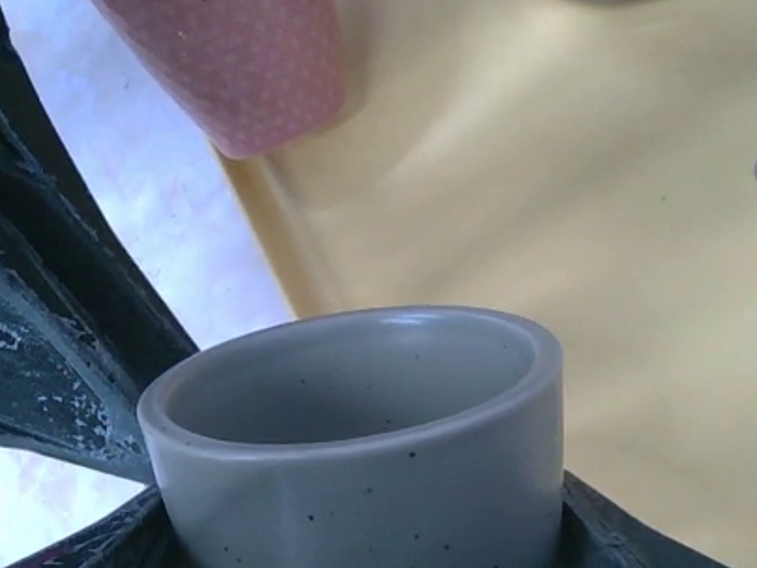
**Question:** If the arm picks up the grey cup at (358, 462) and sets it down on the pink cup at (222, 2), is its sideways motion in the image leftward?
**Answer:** yes

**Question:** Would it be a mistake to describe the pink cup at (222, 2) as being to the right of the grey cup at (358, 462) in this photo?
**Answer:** yes

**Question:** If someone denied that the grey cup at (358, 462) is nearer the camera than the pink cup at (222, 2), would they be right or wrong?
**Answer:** wrong

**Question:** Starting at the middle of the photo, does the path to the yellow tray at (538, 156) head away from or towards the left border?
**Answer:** away from

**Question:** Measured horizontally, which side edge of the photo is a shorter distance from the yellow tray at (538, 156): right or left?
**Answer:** right

